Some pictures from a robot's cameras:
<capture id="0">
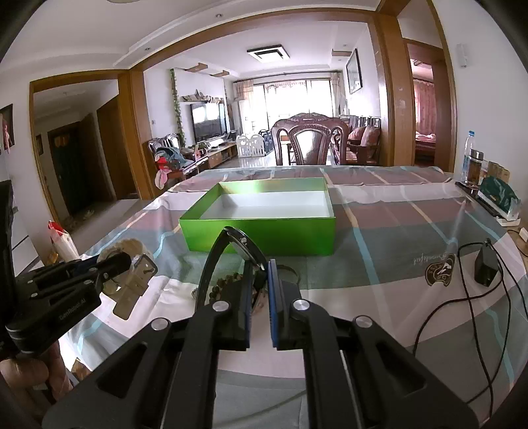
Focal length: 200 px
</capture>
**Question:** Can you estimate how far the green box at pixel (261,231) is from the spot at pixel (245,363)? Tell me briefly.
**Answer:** Around 0.204m, point to point.

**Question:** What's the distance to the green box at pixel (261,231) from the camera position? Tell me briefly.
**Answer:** Around 0.330m.

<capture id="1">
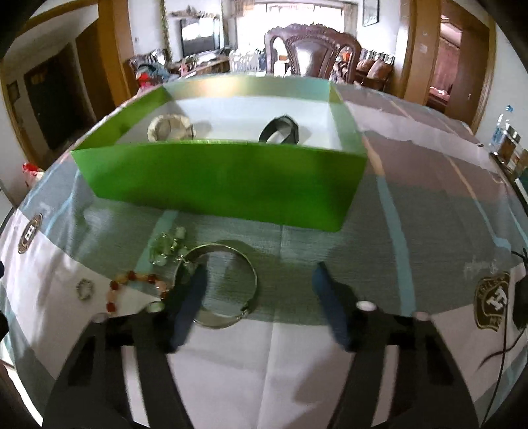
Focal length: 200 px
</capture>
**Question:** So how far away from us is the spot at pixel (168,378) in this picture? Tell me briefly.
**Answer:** It's about 0.039m away.

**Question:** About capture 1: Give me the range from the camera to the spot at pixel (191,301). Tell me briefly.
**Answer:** Depth: 0.082m.

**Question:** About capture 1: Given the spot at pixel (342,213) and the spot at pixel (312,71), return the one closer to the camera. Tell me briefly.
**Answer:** The spot at pixel (342,213), it seems.

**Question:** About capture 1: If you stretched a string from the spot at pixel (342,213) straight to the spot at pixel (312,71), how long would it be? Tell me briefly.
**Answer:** It comes to 0.903m.

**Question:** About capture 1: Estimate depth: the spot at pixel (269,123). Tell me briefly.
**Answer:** I'd say 0.231m.

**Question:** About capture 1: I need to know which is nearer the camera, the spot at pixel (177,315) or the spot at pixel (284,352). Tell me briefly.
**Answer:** The spot at pixel (177,315) is nearer the lens.

